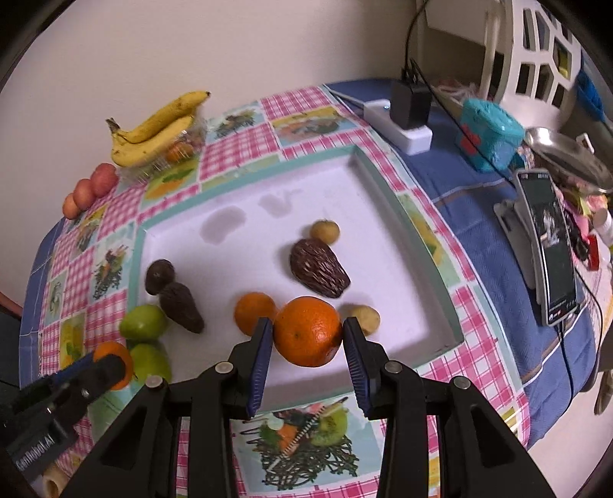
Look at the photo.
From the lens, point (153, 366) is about 162 millimeters away.
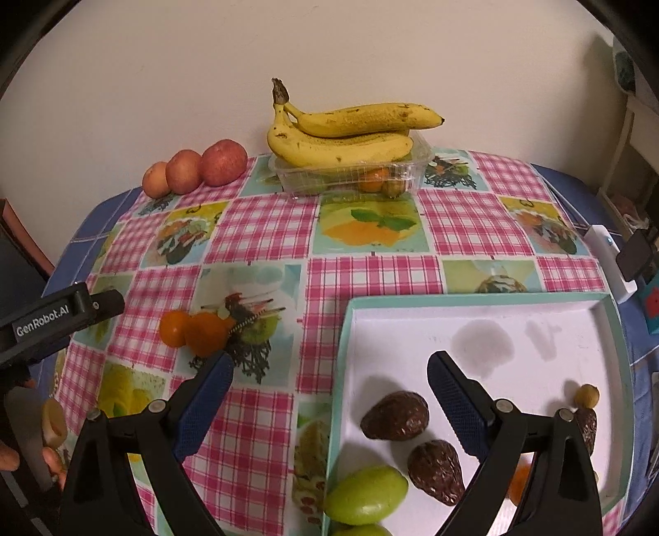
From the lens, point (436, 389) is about 96 millimeters away.
